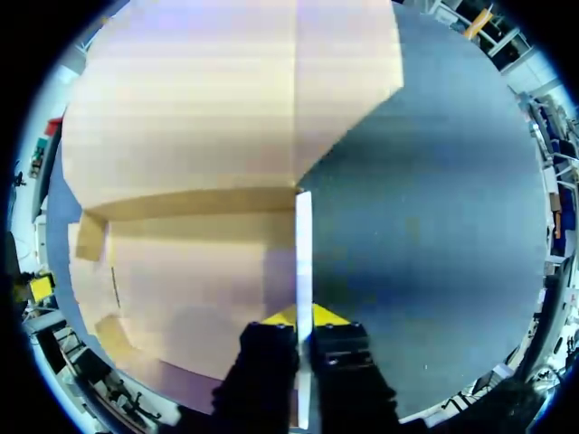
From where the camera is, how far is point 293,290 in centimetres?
11.2

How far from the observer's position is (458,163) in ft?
0.38

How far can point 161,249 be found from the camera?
0.11m

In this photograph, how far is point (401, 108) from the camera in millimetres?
116

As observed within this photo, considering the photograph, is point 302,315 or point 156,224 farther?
point 156,224

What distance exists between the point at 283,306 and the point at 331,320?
3.9 centimetres

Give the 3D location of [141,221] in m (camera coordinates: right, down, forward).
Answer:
(-0.132, -0.009, 0.114)

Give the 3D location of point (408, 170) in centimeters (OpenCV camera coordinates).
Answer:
(7.6, -4.4, 11.6)

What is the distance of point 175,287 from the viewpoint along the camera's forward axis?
114mm

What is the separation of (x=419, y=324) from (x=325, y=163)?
14.1cm

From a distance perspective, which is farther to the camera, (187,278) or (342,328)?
(187,278)

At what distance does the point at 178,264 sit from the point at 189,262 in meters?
0.01

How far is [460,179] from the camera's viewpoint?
116mm

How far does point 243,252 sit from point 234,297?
31 mm

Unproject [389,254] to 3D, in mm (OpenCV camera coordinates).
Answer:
(58, 15, 116)

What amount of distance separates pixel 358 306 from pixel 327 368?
0.07 m

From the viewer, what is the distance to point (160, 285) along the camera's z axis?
0.376 feet

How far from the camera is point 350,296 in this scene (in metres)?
0.12

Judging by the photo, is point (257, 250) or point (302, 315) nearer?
point (302, 315)

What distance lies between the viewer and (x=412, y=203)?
0.12 m

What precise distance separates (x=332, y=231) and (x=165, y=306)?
0.469 ft
